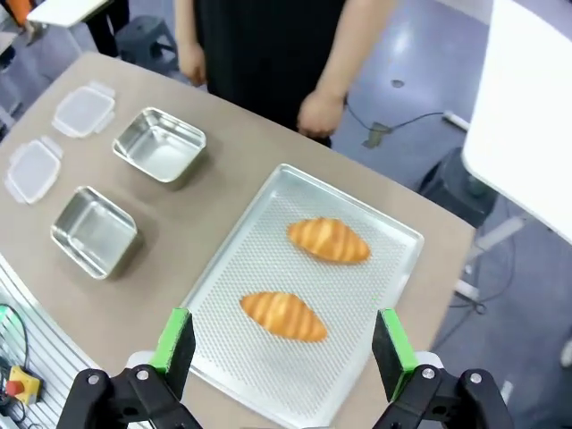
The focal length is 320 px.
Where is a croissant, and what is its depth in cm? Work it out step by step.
Position in the image: (281, 313)
Edges: (242, 307), (321, 322)
Span in pixels = √((321 − 242)² + (322 − 307)²) = 80 px
Physical span ≈ 12.7 cm
Distance from the camera = focal length × physical span / span in pixels = 320 × 12.7 / 80 = 50.8 cm
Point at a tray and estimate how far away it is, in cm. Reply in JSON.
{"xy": [297, 383], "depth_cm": 47.7}
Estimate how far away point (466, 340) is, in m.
1.312
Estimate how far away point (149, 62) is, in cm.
168.6
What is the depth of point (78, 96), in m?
0.715
